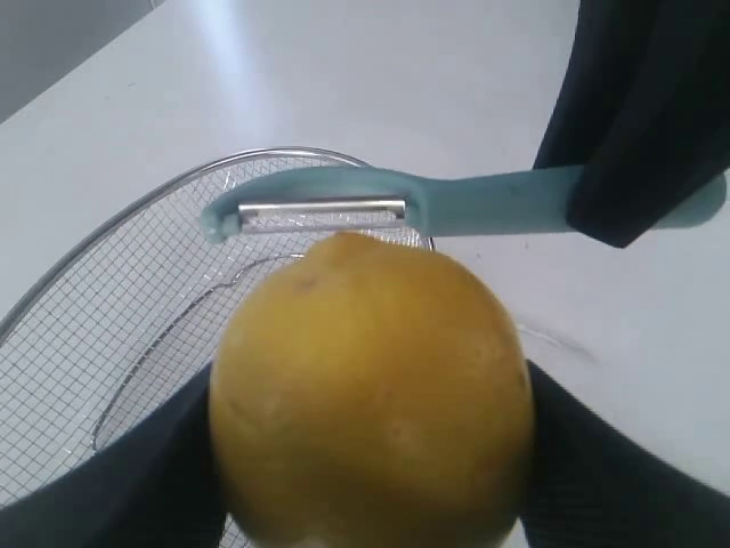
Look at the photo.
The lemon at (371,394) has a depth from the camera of 80 millimetres.
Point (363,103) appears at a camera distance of 520 millimetres.
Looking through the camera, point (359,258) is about 95 millimetres away.
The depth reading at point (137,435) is 85 millimetres.
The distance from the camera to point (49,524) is 62 millimetres.
